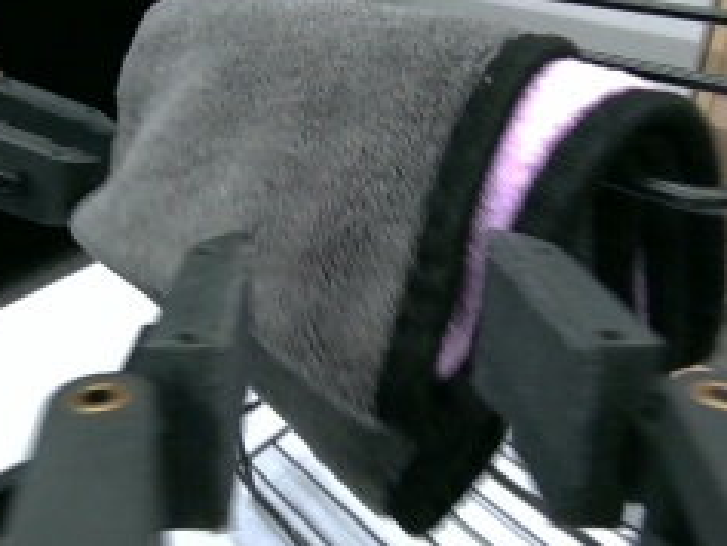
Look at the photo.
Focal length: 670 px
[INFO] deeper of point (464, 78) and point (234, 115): point (234, 115)
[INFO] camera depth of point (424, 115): 128 millimeters
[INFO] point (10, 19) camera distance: 1180 millimeters
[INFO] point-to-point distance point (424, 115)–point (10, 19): 1327 millimeters
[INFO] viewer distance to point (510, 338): 87 millimeters
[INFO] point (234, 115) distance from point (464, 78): 58 millimeters
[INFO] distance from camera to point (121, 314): 513 millimeters
